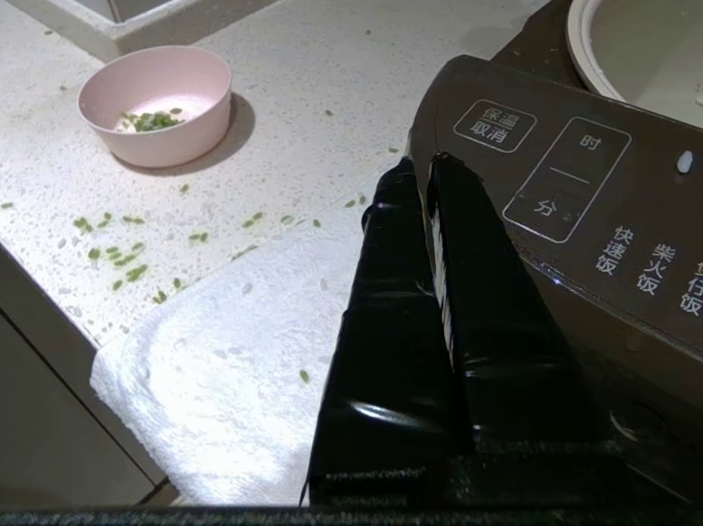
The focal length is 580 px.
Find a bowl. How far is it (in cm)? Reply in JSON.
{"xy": [164, 79], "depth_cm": 50.3}
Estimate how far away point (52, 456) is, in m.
0.762
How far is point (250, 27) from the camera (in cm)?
60.6
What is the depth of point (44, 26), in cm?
61.0
